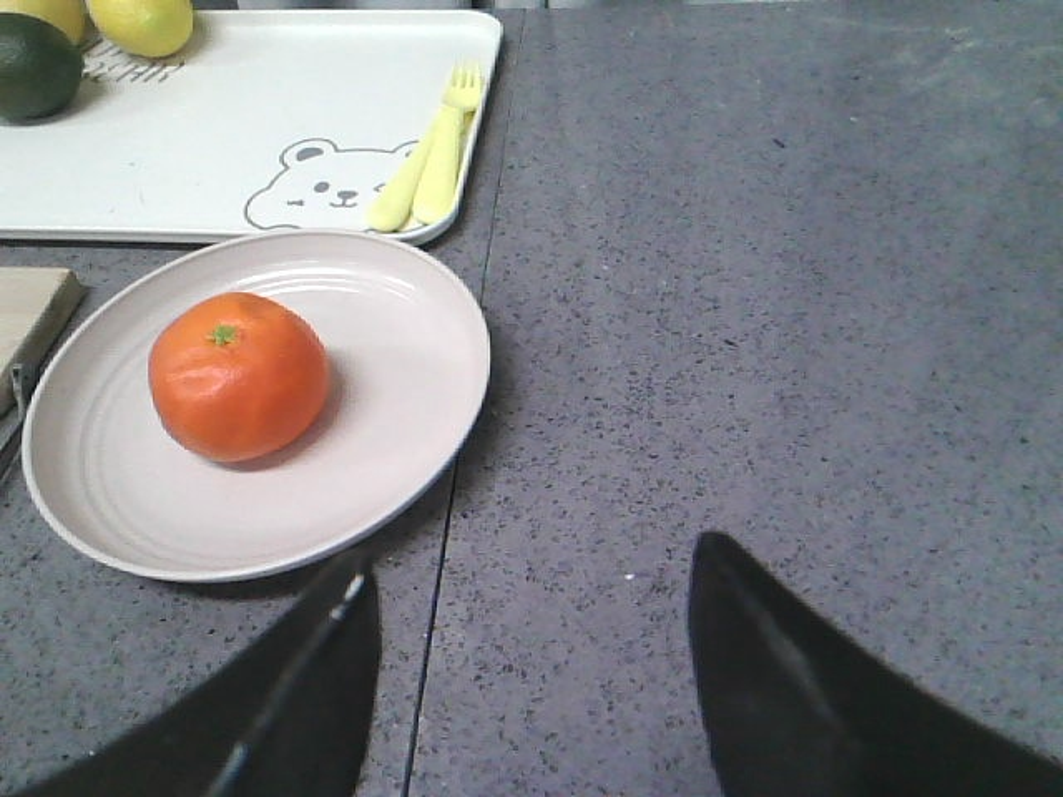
<question>I'd like to know the width of the orange.</question>
<answer>70 mm</answer>
<question>camera to the plate distance pls</question>
<answer>374 mm</answer>
<question>distance camera the orange</question>
<answer>328 mm</answer>
